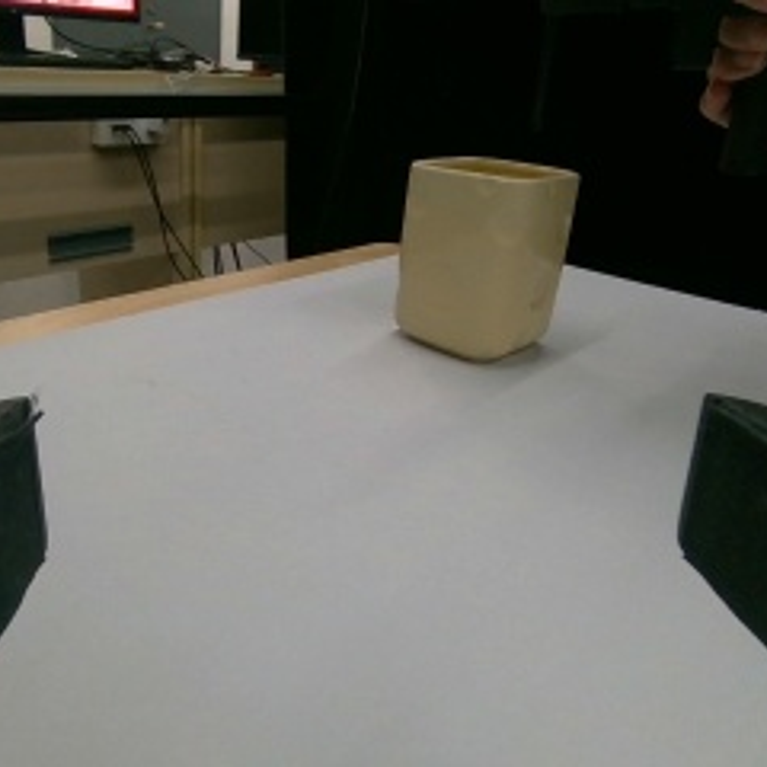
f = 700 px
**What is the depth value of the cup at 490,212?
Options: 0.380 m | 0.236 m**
0.380 m

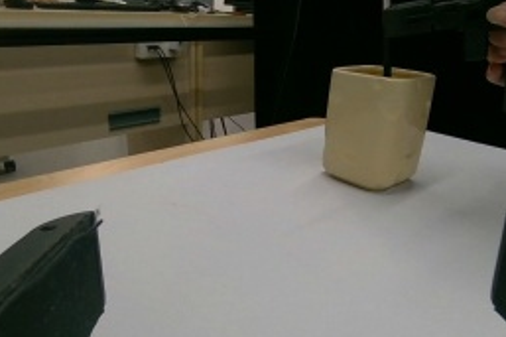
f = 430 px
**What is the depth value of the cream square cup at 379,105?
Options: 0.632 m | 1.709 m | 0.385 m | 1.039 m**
0.385 m

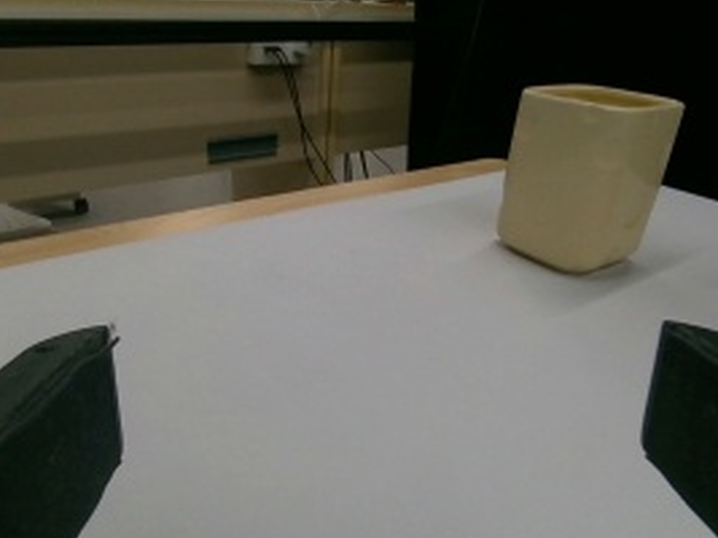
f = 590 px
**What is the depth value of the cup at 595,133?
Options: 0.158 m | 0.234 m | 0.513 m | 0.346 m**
0.346 m

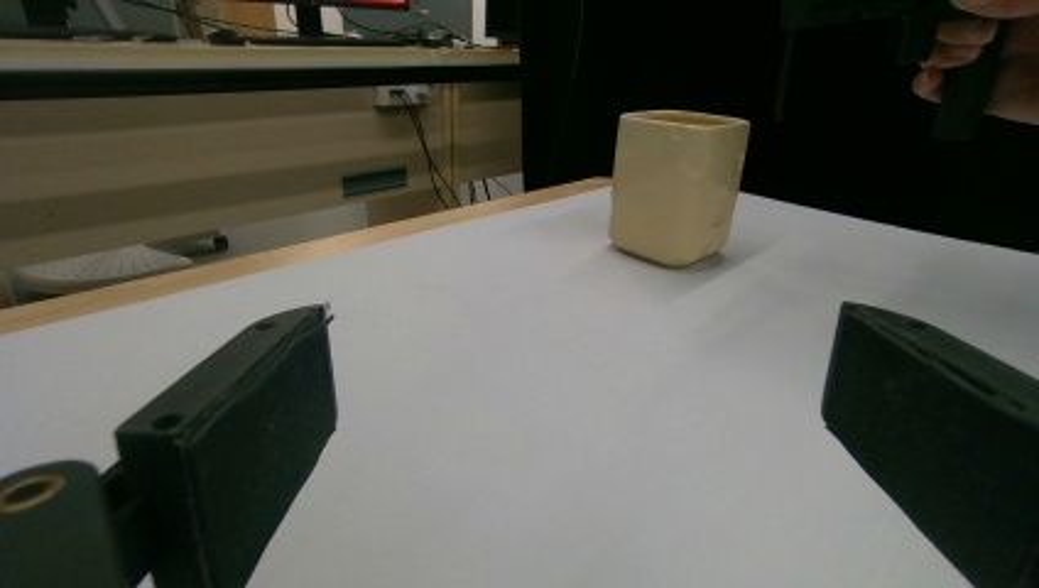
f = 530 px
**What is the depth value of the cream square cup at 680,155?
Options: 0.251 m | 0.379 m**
0.379 m

